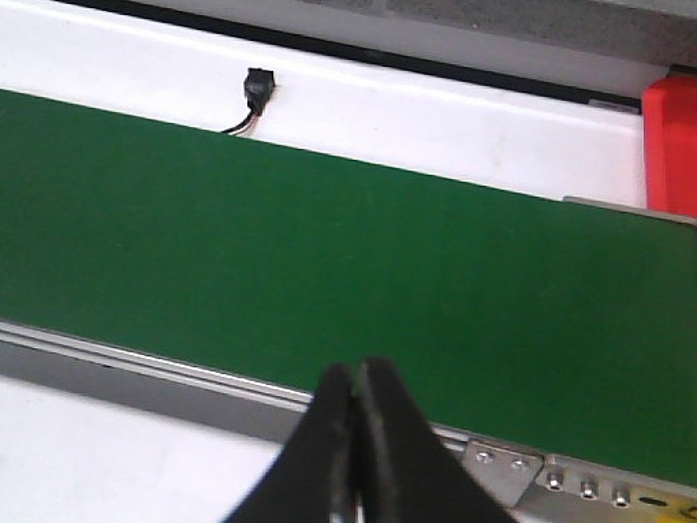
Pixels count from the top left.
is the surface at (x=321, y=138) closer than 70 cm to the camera yes
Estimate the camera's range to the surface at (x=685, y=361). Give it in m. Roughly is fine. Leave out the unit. 0.31
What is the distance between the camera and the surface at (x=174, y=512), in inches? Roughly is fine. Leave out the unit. 13
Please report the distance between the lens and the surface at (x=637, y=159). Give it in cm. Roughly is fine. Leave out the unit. 48
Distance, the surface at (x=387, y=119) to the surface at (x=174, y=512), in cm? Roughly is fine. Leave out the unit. 30
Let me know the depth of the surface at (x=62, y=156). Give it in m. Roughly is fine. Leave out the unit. 0.38
